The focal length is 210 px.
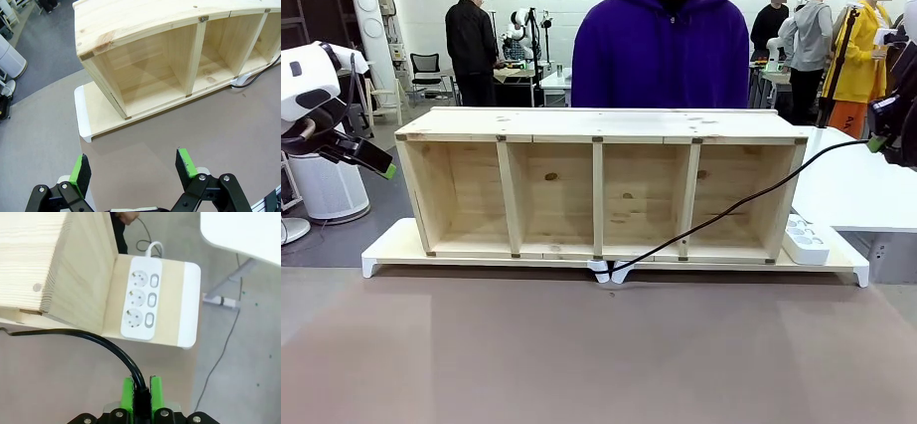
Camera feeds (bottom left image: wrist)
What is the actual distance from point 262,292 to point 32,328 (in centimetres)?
166.3

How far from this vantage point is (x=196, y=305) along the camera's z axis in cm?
45.8

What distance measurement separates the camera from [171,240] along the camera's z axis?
5.218 feet

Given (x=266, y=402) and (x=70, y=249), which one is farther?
(x=266, y=402)

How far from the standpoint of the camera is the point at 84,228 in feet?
0.76

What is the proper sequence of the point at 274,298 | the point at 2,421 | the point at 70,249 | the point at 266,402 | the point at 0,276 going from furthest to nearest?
the point at 274,298, the point at 266,402, the point at 2,421, the point at 70,249, the point at 0,276

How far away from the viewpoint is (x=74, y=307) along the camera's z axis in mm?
249

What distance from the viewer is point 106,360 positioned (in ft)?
1.59

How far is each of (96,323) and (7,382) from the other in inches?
13.53

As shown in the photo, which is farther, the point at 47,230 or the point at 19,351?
the point at 19,351

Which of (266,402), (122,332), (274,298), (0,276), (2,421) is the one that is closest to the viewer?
(0,276)

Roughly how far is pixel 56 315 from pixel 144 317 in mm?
236

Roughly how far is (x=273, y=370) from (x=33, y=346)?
1661 millimetres

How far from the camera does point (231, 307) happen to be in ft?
4.71

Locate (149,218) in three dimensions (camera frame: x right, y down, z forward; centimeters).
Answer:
(7.7, -85.6, 163.2)

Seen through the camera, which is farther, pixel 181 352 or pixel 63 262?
pixel 181 352

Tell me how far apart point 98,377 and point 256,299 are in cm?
148.0

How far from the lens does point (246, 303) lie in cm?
148.1

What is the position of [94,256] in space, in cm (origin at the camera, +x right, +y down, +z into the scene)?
(-7.0, -9.4, 29.9)

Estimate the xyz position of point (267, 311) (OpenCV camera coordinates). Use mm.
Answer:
(1042, -69, 1472)

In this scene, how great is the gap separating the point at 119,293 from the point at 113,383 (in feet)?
0.70

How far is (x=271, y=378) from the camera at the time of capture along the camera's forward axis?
54.15 inches

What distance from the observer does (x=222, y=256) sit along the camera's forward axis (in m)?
1.57
